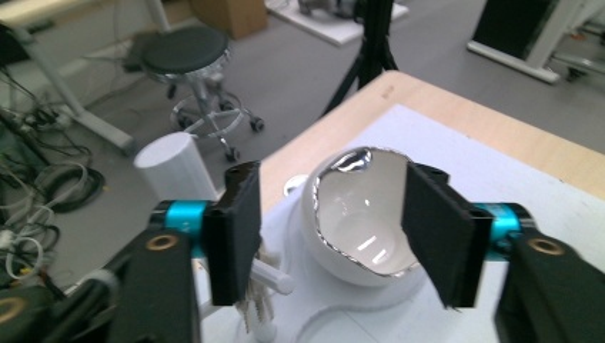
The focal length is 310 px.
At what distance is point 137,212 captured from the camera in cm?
120.9

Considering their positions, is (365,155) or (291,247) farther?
(291,247)

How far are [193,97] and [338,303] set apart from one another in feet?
4.72

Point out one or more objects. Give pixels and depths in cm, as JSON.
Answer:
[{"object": "bowl", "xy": [360, 215], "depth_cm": 33.2}]

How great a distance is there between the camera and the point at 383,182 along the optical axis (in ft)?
1.06

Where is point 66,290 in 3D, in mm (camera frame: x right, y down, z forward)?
(-783, 395, 1016)

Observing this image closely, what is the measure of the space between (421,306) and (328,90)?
4.909ft

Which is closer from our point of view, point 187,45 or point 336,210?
point 336,210

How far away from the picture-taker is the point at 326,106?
5.217 ft

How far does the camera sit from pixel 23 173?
1267 millimetres

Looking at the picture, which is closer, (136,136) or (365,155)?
(365,155)

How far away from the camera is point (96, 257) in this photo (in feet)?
3.58

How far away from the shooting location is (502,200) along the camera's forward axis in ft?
1.29

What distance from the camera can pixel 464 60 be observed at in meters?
1.83

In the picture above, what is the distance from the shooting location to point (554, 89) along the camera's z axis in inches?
63.93

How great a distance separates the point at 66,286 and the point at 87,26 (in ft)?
3.70

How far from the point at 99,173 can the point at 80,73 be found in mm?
968

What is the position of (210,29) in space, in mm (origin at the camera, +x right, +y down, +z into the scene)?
(-354, -544, 1181)
